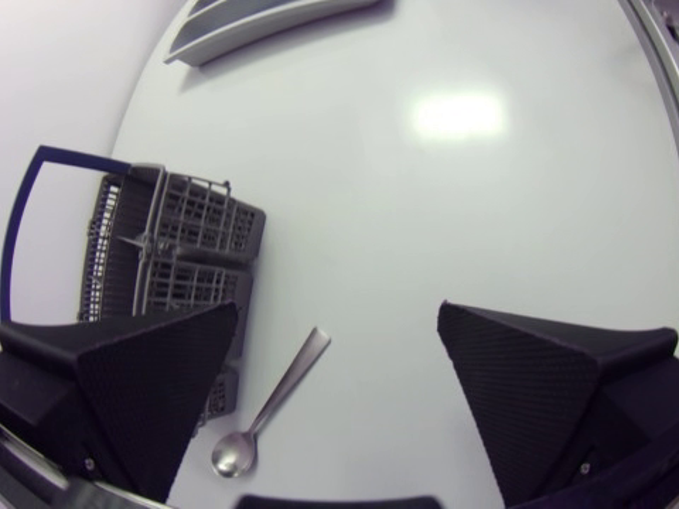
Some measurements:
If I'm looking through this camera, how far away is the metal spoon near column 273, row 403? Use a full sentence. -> The range from the camera to the metal spoon near column 273, row 403 is 25.9 centimetres.
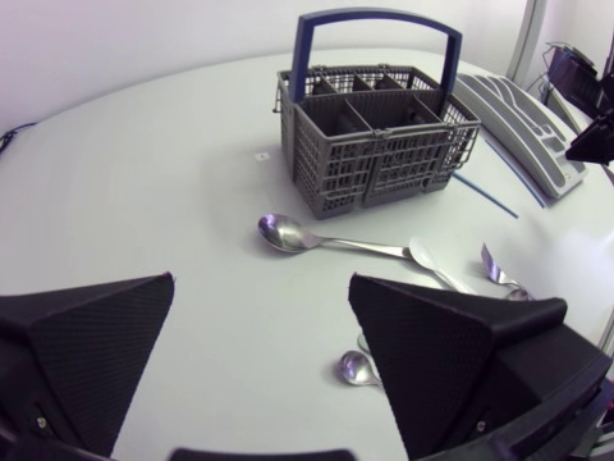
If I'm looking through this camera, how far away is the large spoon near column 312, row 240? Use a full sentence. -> The range from the camera to the large spoon near column 312, row 240 is 30.9 centimetres.
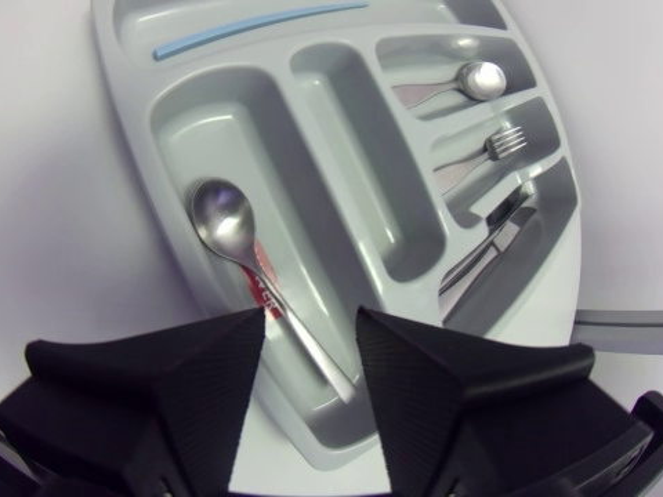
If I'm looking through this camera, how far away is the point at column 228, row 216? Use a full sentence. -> The range from the camera to the point at column 228, row 216 is 13.6 centimetres.
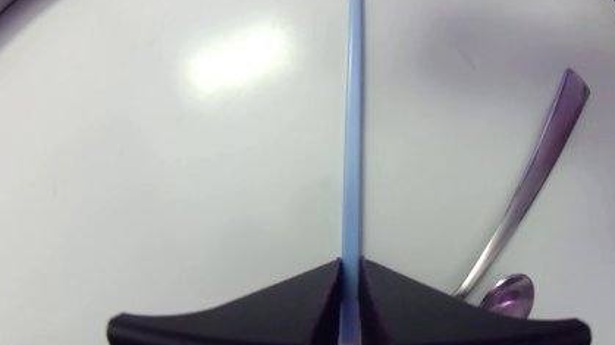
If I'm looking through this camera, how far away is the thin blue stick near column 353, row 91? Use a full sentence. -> The range from the camera to the thin blue stick near column 353, row 91 is 12.1 centimetres.
